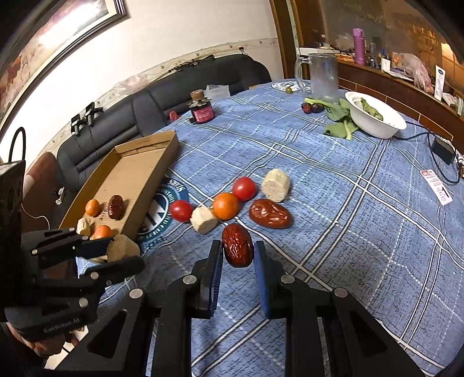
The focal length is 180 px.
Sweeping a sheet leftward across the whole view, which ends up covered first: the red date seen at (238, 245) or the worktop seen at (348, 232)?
The worktop
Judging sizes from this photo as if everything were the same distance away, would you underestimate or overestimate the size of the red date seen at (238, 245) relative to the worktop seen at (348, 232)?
Overestimate
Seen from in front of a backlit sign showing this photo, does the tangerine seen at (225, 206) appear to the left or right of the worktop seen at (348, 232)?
Left
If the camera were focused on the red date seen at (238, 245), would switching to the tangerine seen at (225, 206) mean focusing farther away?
Yes
